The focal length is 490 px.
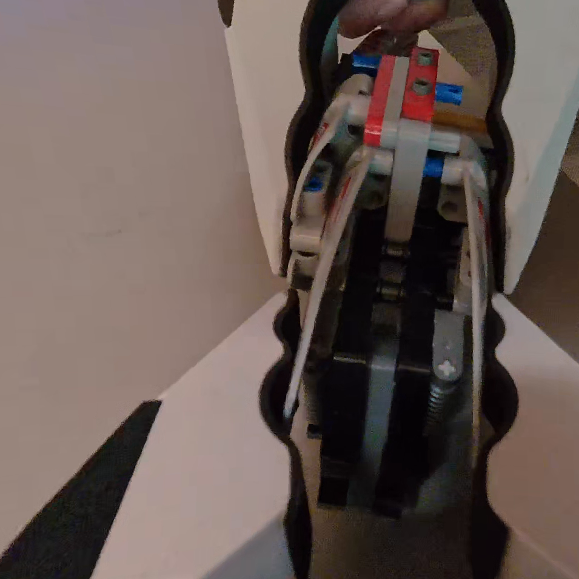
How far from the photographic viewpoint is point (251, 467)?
0.260 ft

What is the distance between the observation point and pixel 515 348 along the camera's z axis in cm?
9.9

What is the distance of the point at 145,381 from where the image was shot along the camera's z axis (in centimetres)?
20.1

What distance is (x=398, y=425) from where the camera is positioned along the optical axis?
0.376 feet

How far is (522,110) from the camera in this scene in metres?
0.12

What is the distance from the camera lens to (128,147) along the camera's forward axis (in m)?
0.30

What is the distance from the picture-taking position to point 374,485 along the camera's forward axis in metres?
0.12

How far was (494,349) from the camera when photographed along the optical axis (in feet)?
0.33

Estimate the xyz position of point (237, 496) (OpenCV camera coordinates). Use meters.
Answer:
(-0.007, 0.032, 0.074)

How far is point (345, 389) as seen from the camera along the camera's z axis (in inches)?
4.49
